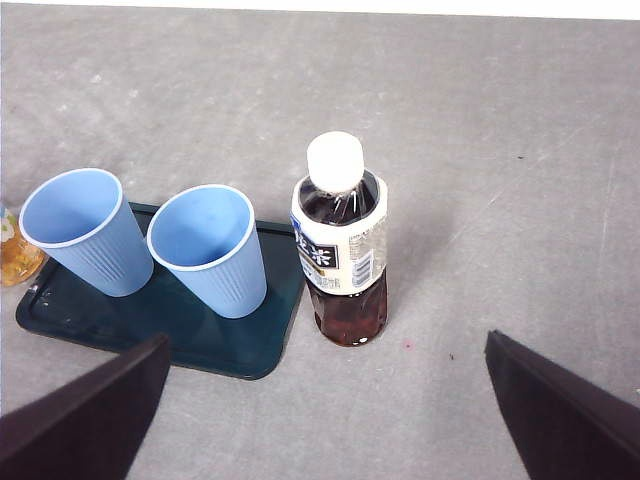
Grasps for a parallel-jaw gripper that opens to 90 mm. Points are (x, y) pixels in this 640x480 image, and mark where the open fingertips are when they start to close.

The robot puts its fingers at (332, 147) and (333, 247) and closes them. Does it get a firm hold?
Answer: Yes

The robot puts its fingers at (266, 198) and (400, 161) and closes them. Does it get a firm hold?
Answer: Yes

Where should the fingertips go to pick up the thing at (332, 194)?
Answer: [[305, 150], [401, 225]]

